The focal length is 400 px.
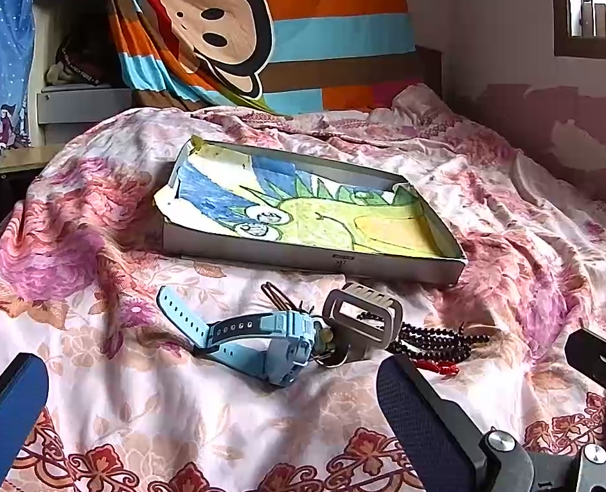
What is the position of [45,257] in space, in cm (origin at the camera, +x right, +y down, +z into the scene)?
(-25.3, 1.2, 33.3)

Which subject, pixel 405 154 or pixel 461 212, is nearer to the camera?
pixel 461 212

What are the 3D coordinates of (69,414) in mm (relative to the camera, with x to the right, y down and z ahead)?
(-134, 103, 189)

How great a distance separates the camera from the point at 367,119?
1.66m

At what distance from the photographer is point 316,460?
18.4 cm

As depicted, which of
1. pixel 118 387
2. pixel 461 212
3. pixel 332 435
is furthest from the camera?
pixel 461 212

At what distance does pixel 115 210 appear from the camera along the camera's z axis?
0.45 metres

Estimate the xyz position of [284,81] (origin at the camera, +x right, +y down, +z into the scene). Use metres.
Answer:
(-0.061, -0.752, 1.716)

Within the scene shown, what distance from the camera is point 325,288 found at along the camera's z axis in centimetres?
37.8

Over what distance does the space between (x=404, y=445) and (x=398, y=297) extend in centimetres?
33.3

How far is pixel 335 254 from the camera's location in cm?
40.1

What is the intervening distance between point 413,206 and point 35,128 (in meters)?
1.41

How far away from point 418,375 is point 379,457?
0.10m

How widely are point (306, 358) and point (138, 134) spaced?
1.888ft

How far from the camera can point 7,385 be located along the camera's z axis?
7.2 cm

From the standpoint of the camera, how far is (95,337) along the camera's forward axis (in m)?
0.25

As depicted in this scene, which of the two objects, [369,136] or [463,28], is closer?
[369,136]

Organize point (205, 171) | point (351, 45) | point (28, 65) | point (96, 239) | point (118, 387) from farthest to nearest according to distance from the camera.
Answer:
point (351, 45)
point (28, 65)
point (205, 171)
point (96, 239)
point (118, 387)

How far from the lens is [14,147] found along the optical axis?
3.347ft

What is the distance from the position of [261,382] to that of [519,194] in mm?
1021

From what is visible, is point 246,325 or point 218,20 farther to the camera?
point 218,20

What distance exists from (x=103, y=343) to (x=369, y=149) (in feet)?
3.62

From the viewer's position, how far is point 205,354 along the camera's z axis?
0.27m
